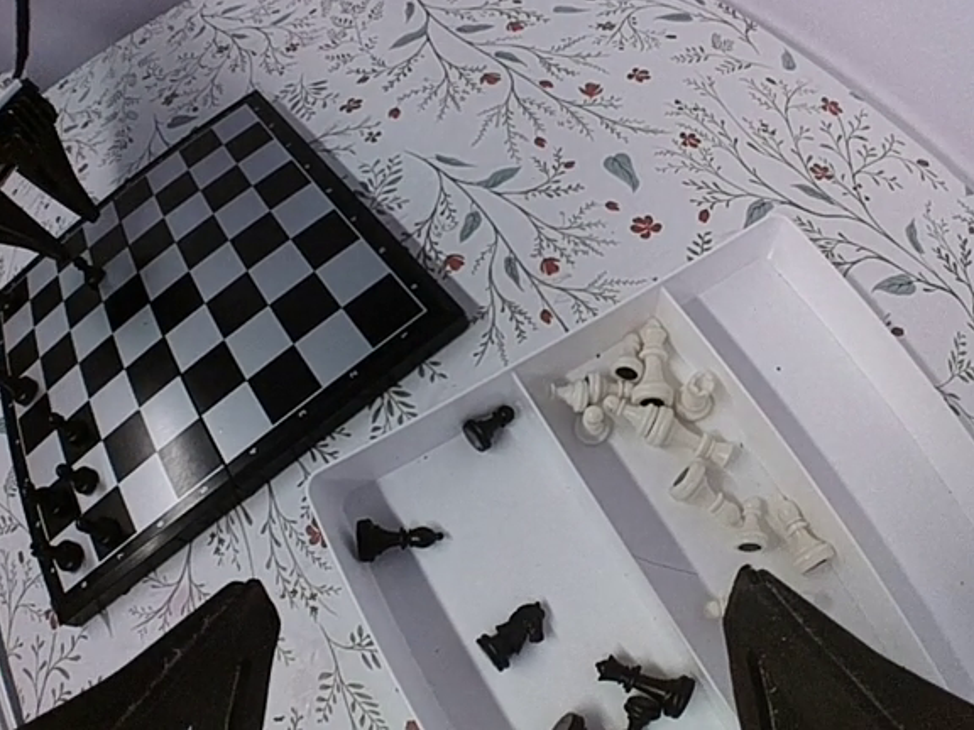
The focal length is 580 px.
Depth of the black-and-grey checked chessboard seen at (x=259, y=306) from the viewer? Close to 299 mm.
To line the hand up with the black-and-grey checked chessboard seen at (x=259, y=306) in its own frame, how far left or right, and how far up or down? Shift 126 mm left and 33 mm down.
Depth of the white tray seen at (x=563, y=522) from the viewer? Close to 240 mm.
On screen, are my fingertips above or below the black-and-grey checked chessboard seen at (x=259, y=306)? In the shot, the fingertips are below the black-and-grey checked chessboard seen at (x=259, y=306).
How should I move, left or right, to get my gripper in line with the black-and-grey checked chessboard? My answer: left.
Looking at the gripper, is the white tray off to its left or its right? I'd say right.
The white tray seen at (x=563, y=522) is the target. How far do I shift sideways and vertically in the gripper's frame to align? It's 32 mm right and 95 mm down in the gripper's frame.
